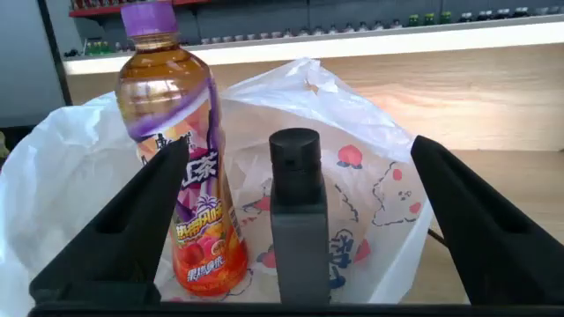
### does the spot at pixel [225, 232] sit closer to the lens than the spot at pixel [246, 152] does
Yes.

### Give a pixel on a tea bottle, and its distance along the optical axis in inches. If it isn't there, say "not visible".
[208, 231], 8.7 inches

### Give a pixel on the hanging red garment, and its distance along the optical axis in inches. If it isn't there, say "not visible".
not visible

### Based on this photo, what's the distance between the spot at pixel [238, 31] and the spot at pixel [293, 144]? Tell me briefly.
I get 71.8 inches.

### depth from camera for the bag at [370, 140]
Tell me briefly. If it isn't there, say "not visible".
It's about 10.5 inches away.

